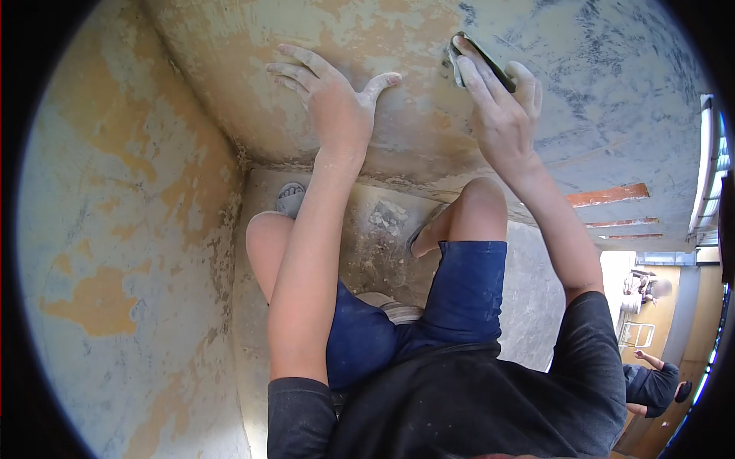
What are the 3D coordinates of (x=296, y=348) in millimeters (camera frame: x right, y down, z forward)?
(-96, 141, 244)

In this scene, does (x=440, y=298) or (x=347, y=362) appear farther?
(x=440, y=298)

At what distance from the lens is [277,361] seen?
0.770 ft

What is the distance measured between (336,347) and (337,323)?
1.57 inches

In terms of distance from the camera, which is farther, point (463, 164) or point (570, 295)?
point (463, 164)

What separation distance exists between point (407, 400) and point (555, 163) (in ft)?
1.741

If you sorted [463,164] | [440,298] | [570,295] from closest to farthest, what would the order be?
1. [570,295]
2. [440,298]
3. [463,164]

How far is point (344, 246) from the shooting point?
2.842ft

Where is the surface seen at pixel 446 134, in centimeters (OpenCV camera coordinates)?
(12.9, -17.9, 40.3)

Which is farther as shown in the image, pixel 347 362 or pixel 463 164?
pixel 463 164

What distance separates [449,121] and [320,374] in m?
0.428

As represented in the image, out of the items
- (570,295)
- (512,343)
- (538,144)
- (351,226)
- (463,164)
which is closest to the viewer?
(570,295)

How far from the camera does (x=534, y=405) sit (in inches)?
6.43

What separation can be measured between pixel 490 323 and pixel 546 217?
25.3 centimetres

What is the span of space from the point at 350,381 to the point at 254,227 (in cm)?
29.1

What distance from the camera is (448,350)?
38.0 centimetres

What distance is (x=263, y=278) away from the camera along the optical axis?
29.5 centimetres

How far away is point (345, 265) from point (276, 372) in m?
0.637

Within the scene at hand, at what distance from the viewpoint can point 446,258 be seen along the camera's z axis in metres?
0.483

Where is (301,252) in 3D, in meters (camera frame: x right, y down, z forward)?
(-0.083, 0.025, 0.250)

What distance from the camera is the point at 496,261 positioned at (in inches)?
16.20

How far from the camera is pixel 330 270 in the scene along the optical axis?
0.273 m

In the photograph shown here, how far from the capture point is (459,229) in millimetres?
454
